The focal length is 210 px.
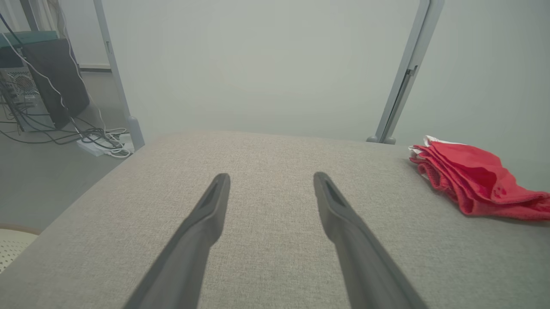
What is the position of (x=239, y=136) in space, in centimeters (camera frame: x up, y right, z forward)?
(2.9, -7.4, 45.8)

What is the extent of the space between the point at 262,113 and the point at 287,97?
0.359ft

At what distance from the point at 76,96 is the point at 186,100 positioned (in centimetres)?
94.0

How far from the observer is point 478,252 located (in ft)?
0.74

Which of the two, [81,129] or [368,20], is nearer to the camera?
[368,20]

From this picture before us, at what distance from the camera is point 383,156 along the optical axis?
1.325 ft

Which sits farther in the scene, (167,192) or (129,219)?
(167,192)

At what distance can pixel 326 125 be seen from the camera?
0.80 metres

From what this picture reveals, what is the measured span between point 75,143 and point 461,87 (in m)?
1.77

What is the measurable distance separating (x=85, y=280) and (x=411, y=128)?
3.100 ft

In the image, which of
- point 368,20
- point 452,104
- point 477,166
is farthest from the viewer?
point 452,104

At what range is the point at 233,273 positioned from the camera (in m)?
0.20

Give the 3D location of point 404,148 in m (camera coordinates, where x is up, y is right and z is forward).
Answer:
(0.005, 0.278, 0.451)

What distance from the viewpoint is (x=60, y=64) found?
108.4 cm

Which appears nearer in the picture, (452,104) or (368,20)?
(368,20)

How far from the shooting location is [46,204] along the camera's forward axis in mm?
751

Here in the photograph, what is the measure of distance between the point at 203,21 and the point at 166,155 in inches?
18.48

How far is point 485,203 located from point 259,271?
296 mm

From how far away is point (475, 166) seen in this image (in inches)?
11.37

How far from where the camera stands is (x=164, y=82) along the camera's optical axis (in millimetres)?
736

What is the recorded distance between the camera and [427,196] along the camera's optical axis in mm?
301

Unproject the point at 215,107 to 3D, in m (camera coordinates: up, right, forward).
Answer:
(0.156, -0.212, 0.781)

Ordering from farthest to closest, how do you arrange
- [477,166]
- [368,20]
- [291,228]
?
[368,20], [477,166], [291,228]
